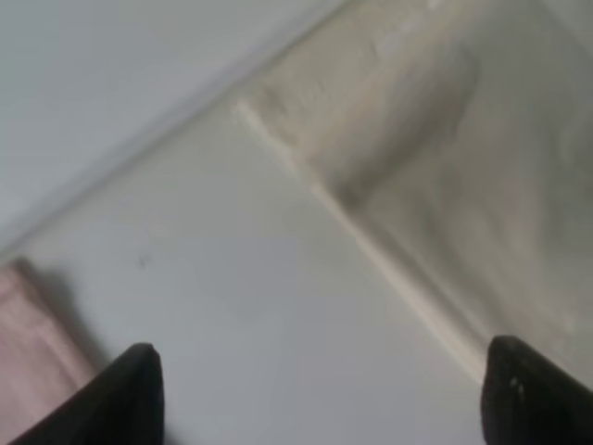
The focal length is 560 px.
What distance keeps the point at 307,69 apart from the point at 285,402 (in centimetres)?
10.4

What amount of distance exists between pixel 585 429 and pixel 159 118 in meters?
0.137

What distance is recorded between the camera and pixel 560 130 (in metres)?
0.171

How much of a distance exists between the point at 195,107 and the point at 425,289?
0.090 metres

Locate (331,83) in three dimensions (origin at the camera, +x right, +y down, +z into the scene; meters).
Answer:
(0.011, -0.041, 0.170)

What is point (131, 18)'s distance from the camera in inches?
6.62

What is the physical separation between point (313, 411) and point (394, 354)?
0.031m

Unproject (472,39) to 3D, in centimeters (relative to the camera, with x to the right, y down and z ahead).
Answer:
(5.2, -5.3, 16.8)

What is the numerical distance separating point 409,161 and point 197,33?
0.074 m

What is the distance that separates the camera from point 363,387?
0.179 metres

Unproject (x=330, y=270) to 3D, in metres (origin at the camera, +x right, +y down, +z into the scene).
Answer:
(0.011, 0.016, 0.175)

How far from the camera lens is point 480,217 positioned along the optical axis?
6.86 inches

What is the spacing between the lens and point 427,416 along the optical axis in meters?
0.181

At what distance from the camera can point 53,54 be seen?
0.555 feet

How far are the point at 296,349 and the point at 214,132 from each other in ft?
0.237

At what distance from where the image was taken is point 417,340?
0.178 metres

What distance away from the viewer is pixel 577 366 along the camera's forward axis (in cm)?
18.0

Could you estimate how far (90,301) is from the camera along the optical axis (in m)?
0.176
